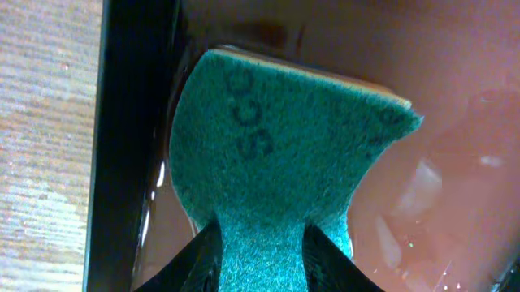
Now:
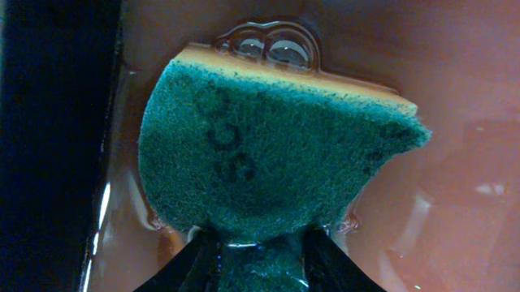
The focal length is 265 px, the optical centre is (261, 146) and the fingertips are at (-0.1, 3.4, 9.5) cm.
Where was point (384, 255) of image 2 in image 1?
[382, 219]
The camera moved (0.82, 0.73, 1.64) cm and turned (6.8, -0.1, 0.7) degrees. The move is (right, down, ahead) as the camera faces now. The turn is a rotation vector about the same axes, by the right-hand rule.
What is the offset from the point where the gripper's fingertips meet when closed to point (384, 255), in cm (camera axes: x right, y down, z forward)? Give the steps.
Same point in image 1: (382, 219)
Lens distortion: small
Without the rotation = (382, 219) rotated by (-6.8, 0.1, -0.7) degrees = (389, 253)
Parallax in x = 389 − 384 = 5 px, too small to triangulate
Depth ≈ 10.4 cm
Right of the camera = (x − centre x) × depth ÷ focal length = (384 − 261) × 10.4 ÷ 265 = 4.8 cm
Down from the camera = (y − centre y) × depth ÷ focal length = (255 − 146) × 10.4 ÷ 265 = 4.3 cm
From the fingertips = (right, down, depth) − fingertips = (4.8, 4.3, 10.4) − (-0.1, 3.4, 9.5) = (4.9, 0.9, 0.9) cm
Between the fingers? maybe
